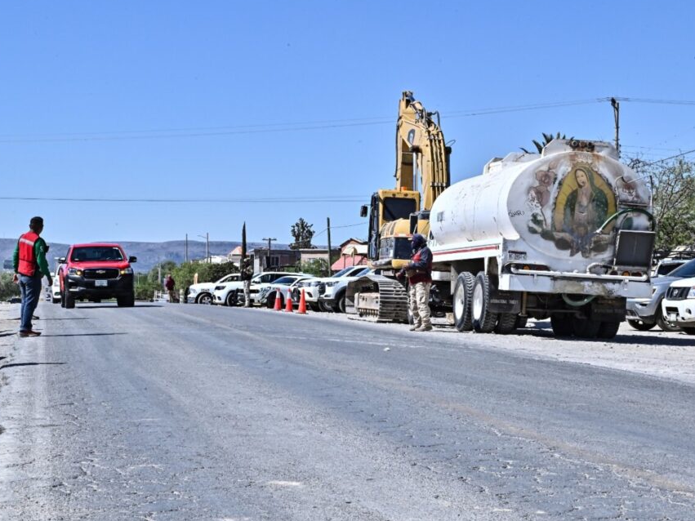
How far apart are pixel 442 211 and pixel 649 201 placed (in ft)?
16.7

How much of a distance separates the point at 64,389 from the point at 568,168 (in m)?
11.7

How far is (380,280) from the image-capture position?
1010 inches

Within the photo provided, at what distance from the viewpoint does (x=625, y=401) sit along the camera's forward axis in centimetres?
969

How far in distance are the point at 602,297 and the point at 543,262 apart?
1422 millimetres

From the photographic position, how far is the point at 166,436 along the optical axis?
7507 millimetres

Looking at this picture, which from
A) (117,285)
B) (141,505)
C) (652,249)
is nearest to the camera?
(141,505)

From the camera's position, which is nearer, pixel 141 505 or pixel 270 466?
pixel 141 505

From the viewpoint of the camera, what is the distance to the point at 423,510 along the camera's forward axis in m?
5.37

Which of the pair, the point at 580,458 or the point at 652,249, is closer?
the point at 580,458

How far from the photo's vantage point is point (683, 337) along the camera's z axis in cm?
2097

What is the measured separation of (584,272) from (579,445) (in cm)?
1262

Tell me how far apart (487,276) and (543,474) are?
14.0m

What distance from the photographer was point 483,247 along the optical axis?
2034cm

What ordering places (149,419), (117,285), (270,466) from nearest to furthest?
(270,466), (149,419), (117,285)

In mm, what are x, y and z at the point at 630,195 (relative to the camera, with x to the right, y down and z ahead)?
(5238, -1200, 19369)

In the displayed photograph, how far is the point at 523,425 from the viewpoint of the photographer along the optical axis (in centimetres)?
810

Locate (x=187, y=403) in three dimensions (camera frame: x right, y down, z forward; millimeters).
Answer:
(-1408, 1260, 9170)

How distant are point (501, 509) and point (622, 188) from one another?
1482 centimetres

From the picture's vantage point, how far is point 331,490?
230 inches

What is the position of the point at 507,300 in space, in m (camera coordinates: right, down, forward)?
(3.02, 0.75, 19.75)

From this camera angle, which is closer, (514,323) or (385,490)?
(385,490)

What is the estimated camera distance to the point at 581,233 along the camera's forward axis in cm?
1942
